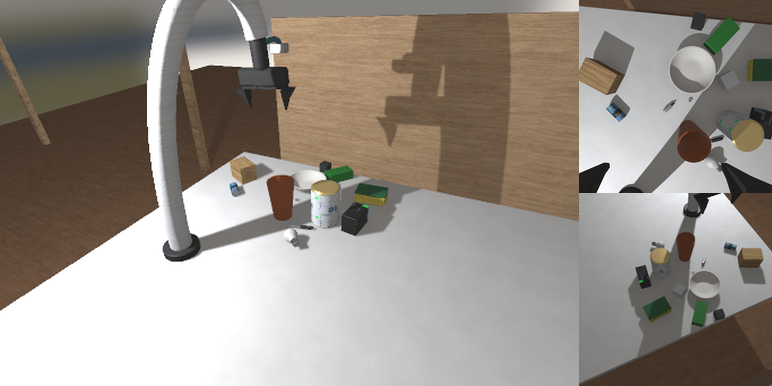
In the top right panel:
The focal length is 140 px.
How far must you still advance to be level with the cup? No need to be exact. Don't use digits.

twenty-four centimetres

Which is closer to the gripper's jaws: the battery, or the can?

the can

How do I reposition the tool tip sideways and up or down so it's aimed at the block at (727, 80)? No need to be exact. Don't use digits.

fourteen centimetres to the right, six centimetres up

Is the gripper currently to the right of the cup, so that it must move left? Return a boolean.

false

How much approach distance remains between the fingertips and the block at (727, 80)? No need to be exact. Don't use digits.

twenty-five centimetres

